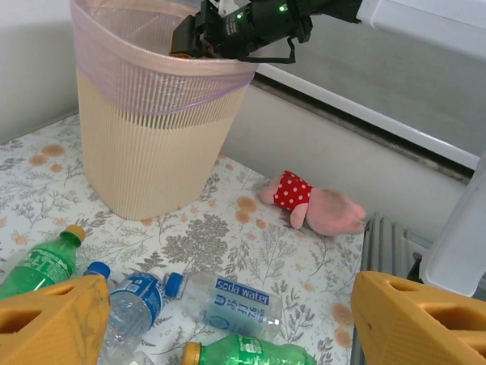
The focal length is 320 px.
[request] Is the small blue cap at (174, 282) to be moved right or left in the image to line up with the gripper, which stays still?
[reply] right
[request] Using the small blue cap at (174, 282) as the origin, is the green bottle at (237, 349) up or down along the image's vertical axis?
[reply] down
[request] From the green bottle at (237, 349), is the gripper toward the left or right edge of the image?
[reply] left
